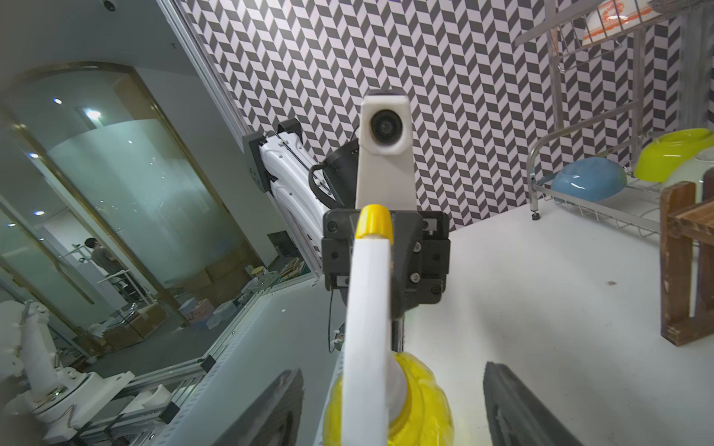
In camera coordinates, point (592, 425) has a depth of 23.8 cm.
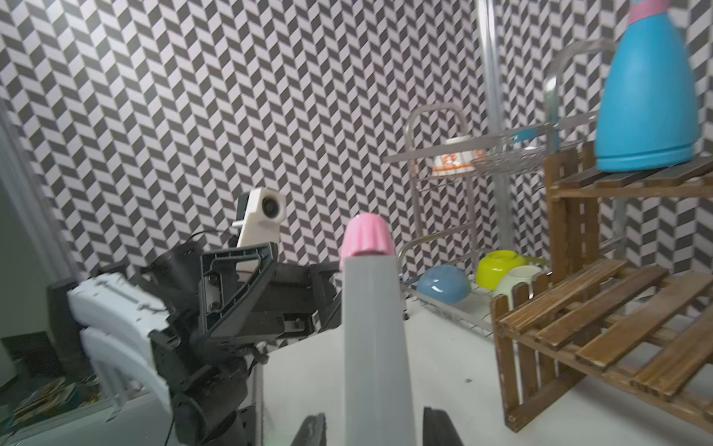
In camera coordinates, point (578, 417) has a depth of 37.0 cm.
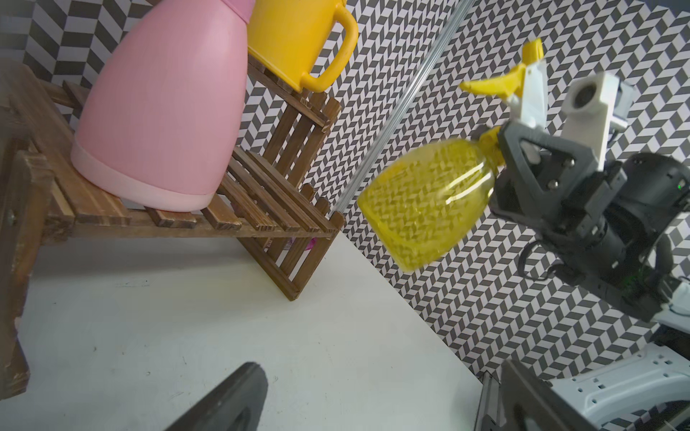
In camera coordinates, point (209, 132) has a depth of 17.1 cm.
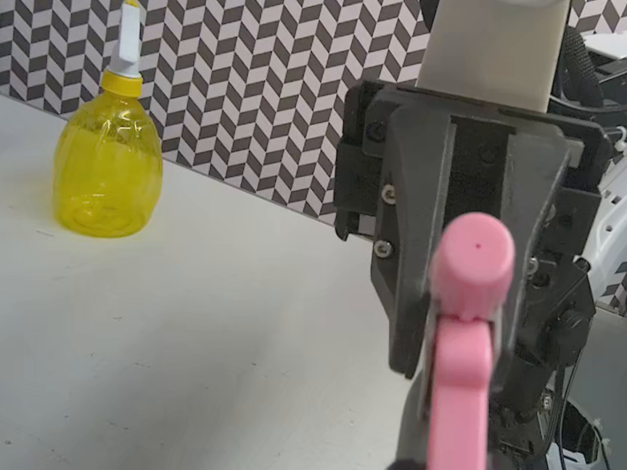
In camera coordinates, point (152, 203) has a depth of 50.9 cm.
